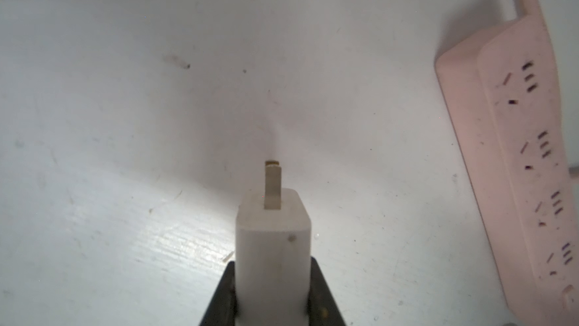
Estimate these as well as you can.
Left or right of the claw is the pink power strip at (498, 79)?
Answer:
right
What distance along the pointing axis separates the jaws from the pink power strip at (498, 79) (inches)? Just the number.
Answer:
2.4
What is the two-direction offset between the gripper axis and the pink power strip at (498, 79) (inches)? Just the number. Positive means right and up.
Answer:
(5.0, 2.5)
